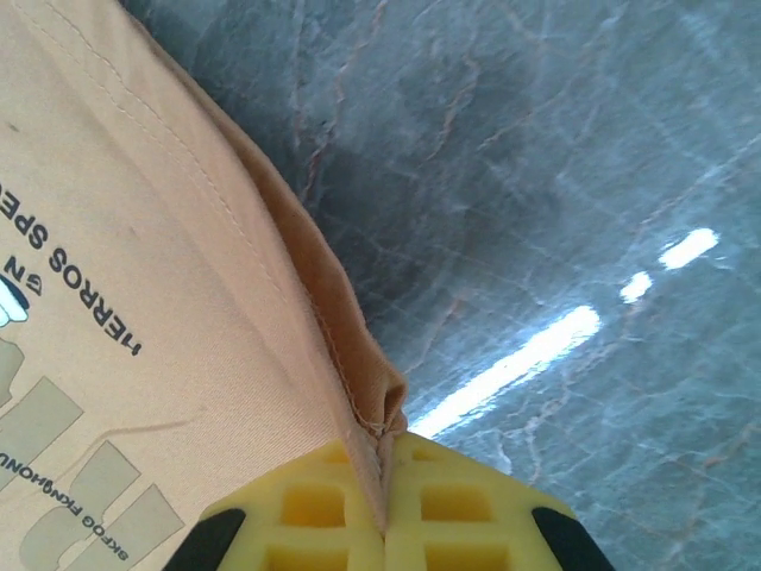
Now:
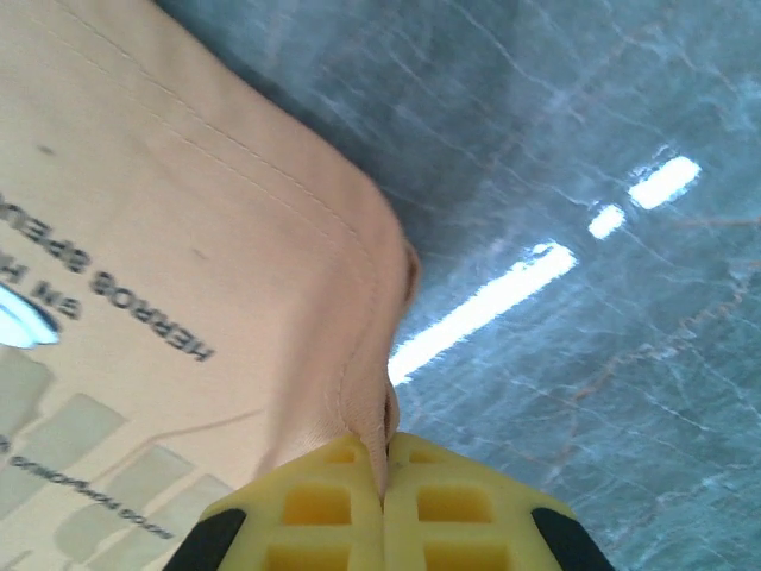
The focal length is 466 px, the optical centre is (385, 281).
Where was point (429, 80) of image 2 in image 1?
[591, 152]
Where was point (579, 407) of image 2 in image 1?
[708, 476]
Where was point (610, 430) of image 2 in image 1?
[741, 504]
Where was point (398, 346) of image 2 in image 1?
hidden
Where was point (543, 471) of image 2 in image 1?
[664, 546]
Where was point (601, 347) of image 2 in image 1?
[735, 413]
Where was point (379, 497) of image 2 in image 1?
on the gripper
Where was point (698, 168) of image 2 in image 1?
out of view
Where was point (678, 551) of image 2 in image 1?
out of view
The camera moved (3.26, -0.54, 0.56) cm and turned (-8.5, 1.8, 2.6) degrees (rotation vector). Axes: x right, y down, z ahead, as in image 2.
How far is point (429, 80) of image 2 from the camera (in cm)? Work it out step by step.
Match in image 1: (591, 152)
Lens distortion: small
Without the rotation = (591, 152) rotated by (8.5, -1.8, -2.6) degrees = (577, 67)
Shift in x = 577 - 429 = 148 px
Pixels from centre = 577 - 385 = 192 px
Depth = (focal length * move right - pixels from centre * move ahead) / shift = (466 * 3.26 - 192 * 0.56) / 148 = (1519.16 - 107.52) / 148 = 1411.64 / 148 = 9.5 cm
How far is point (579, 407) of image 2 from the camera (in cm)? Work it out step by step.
Match in image 1: (708, 476)
Lens distortion: small
Without the rotation = (708, 476) rotated by (8.5, -1.8, -2.6) degrees = (679, 383)
Shift in x = 679 - 579 = 100 px
Pixels from centre = 679 - 385 = 294 px
Depth = (focal length * move right - pixels from centre * move ahead) / shift = (466 * 3.26 - 294 * 0.56) / 100 = (1519.16 - 164.64) / 100 = 1354.52 / 100 = 13.5 cm
